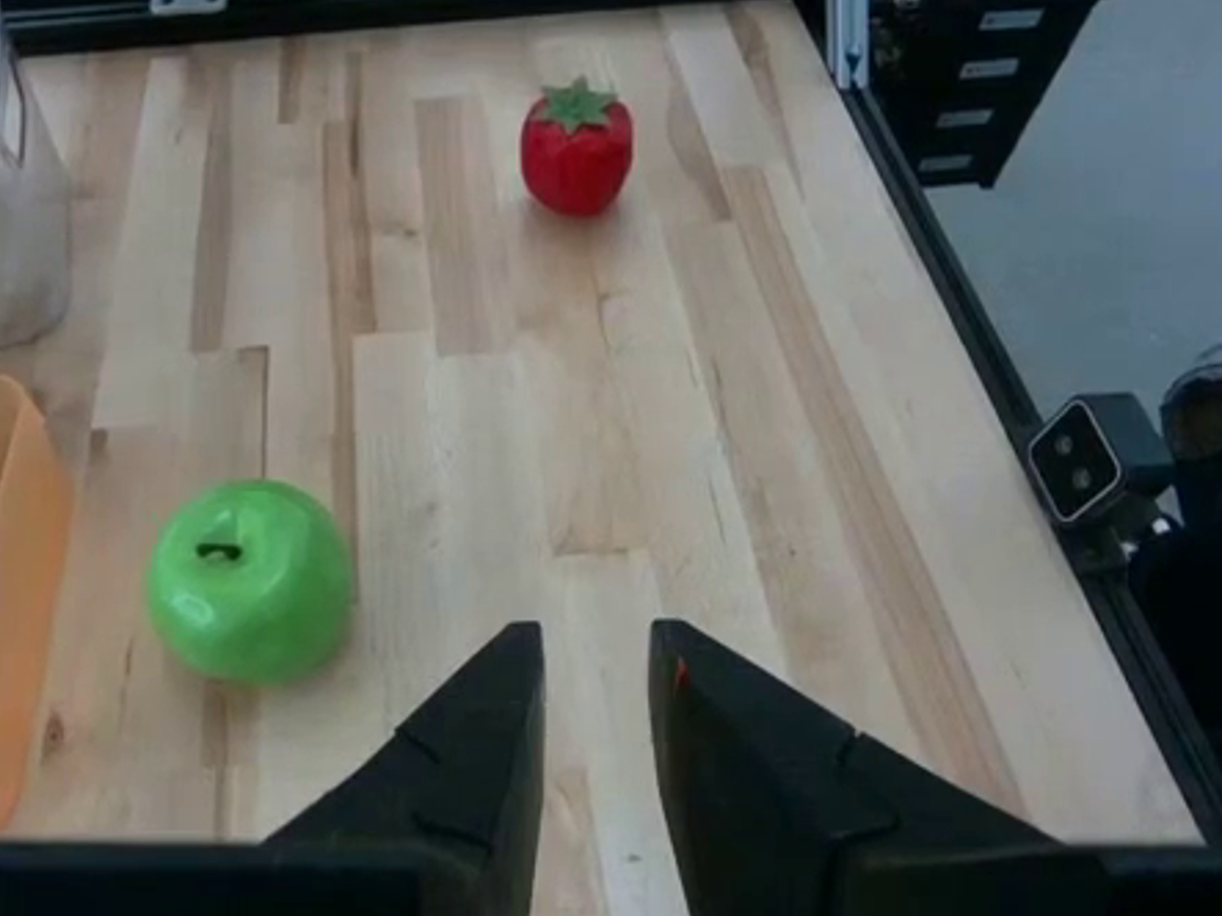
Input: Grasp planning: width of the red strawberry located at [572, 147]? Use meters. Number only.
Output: 0.061
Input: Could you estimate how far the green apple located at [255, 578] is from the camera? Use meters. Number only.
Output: 0.326
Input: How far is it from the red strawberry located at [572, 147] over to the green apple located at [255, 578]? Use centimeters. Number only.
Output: 28.9
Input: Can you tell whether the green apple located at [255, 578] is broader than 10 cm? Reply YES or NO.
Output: NO
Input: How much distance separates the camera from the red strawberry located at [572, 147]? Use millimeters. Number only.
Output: 473
